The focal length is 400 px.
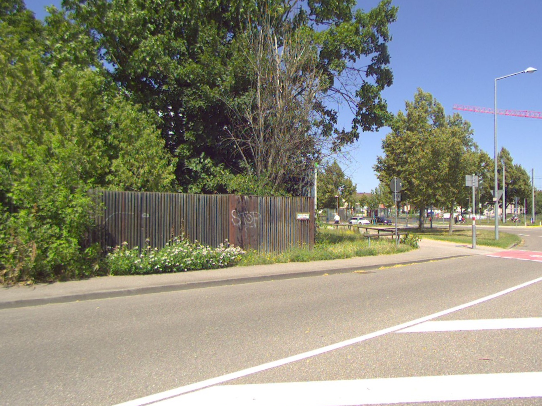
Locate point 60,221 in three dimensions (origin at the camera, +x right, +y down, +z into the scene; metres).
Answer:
(-4.75, 0.39, 9.36)

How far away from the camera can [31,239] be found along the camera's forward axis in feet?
27.9

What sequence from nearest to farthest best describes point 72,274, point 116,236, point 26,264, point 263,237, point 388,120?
point 26,264 → point 72,274 → point 116,236 → point 263,237 → point 388,120

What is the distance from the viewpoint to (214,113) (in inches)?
631

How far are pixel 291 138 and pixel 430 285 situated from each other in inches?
301

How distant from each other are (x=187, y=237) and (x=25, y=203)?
4.03 meters

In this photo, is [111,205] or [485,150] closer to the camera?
[111,205]

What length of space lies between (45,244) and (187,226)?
12.2ft

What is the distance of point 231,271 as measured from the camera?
9.81 m

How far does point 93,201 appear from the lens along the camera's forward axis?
9.99 m

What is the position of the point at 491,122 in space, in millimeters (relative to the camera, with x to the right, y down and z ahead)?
(13502, -4697, 24156)

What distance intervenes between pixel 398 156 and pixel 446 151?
8.29 m

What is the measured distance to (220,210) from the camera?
40.3ft

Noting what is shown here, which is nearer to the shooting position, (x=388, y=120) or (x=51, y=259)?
(x=51, y=259)

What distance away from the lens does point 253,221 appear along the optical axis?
42.4 feet

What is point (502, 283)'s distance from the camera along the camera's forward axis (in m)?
8.46

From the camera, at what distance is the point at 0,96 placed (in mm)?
12374

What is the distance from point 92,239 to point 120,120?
3443 mm

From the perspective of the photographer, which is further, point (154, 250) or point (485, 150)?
point (485, 150)

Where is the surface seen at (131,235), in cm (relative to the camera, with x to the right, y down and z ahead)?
(-367, 82, 1085)

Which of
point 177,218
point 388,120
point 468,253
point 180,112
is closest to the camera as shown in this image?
point 177,218

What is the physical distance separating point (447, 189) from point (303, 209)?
20.1 meters

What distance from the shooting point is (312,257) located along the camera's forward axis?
13.2 m
